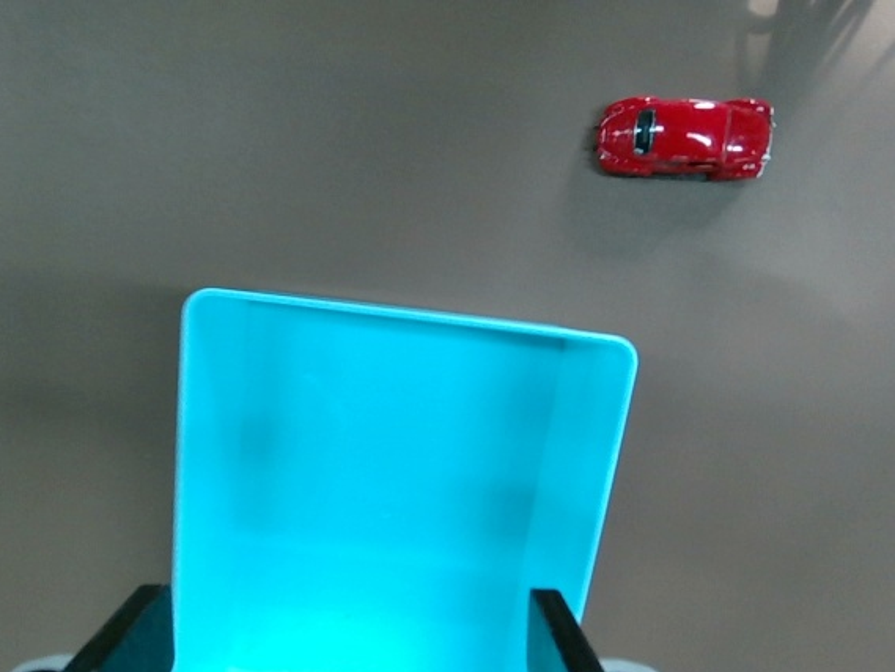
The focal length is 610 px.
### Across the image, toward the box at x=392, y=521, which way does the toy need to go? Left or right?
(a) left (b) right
a

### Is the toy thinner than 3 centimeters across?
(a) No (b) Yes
a

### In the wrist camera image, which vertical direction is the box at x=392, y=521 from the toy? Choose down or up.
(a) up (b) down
b

